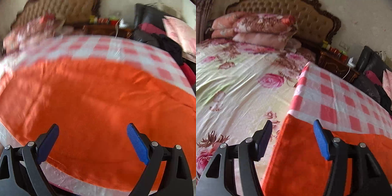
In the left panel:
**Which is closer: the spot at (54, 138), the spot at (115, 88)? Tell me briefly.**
the spot at (54, 138)

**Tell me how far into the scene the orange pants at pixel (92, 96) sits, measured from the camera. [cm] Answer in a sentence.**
The orange pants at pixel (92, 96) sit about 16.9 centimeters away.

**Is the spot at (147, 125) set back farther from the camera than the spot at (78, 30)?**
Nope.

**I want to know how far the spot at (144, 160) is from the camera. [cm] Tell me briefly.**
Depth: 5.8 centimeters.

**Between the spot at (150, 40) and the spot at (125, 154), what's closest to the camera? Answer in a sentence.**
The closer one is the spot at (125, 154).

